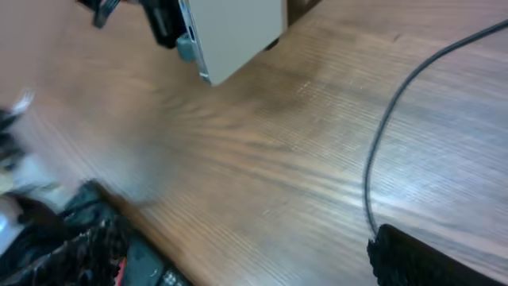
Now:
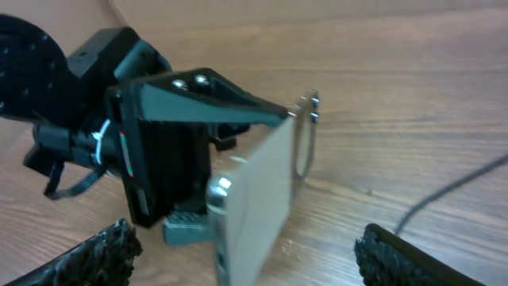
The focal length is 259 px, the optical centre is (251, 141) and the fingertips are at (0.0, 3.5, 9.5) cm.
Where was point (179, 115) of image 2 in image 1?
out of view
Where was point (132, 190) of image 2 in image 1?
[150, 11]
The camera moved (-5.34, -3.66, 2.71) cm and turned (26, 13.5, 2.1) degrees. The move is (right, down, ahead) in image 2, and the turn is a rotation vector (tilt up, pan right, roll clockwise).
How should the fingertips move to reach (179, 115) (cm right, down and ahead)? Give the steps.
In image 1: out of view, so can't triangulate
Depth by eye: about 13.5 cm
Right of the camera = (x - centre x) * depth / focal length = (179 - 251) * 13.5 / 259 = -3.8 cm
Down from the camera = (y - centre y) * depth / focal length = (115 - 141) * 13.5 / 259 = -1.4 cm
From the fingertips = (right, down, depth) - fingertips = (-3.8, -1.4, 13.5) - (0.0, 3.5, 9.5) = (-3.8, -4.9, 4.0) cm
Would the fingertips close on that exact spot? no
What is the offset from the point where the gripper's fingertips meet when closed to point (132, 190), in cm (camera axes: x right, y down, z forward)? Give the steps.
In image 1: (150, 11)
Lens distortion: small
Without the rotation = (150, 11) rotated by (-26, -13.5, -2.1) degrees = (85, 136)
Shift in y = 136 - 190 = -54 px
Pixels from centre = 136 - 141 = -5 px
Depth = (focal length * move down - pixels from centre * move ahead) / shift = (259 * (-3.66) - (-5) * 2.71) / (-54) = (-947.94 - (-13.55)) / (-54) = -934.39 / (-54) = 17.3 cm
Right of the camera = (x - centre x) * depth / focal length = (132 - 251) * 17.3 / 259 = -7.9 cm
Down from the camera = (y - centre y) * depth / focal length = (190 - 141) * 17.3 / 259 = 3.3 cm
From the fingertips = (right, down, depth) - fingertips = (-7.9, 3.3, 17.3) - (0.0, 3.5, 9.5) = (-7.9, -0.2, 7.8) cm
Would the fingertips close on that exact spot? no
